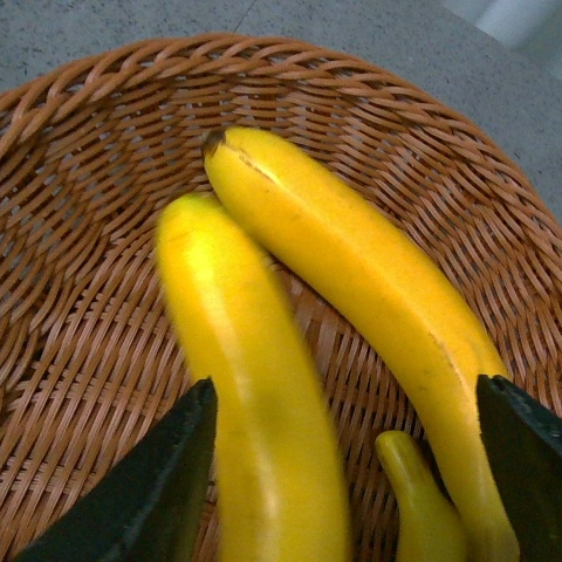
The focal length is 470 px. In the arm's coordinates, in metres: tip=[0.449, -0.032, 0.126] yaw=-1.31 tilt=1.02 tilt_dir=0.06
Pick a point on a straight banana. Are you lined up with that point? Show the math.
Straight banana: at (431, 529)
Where the gripper would land if lowered straight down: (264, 428)
Gap right in the image ~ 0.070 m
Gap up in the image ~ -0.028 m
Image right, in the arm's axes = (cos(yaw), sin(yaw)) = (cos(-1.31), sin(-1.31)) = (0.258, -0.966)
Image up, in the arm's axes = (-sin(yaw), cos(yaw)) = (0.966, 0.258)
Move = gap right * image right + gap up * image up = 0.070 * (0.258, -0.966) + (-0.028) * (0.966, 0.258) = (-0.009, -0.075) m
Goal = tip + move = (0.449, -0.032) + (-0.009, -0.075) = (0.440, -0.107) m
Length of the move = sqrt((-0.009)**2 + (-0.075)**2) = 0.076 m
Lined up (within 0.02 m)? 0.076 >= 0.02, so no
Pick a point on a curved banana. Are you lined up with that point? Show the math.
Curved banana: at (283, 196)
Where the gripper would land if lowered straight down: (264, 428)
Gap right in the image ~ 0.003 m
Gap up in the image ~ 0.087 m
Image right, in the arm's axes = (cos(yaw), sin(yaw)) = (cos(-1.31), sin(-1.31)) = (0.258, -0.966)
Image up, in the arm's axes = (-sin(yaw), cos(yaw)) = (0.966, 0.258)
Move = gap right * image right + gap up * image up = 0.003 * (0.258, -0.966) + 0.087 * (0.966, 0.258) = (0.085, 0.020) m
Goal = tip + move = (0.449, -0.032) + (0.085, 0.020) = (0.534, -0.012) m
Length of the move = sqrt(0.085**2 + 0.020**2) = 0.087 m
Lined up (within 0.02 m)? 0.087 >= 0.02, so no
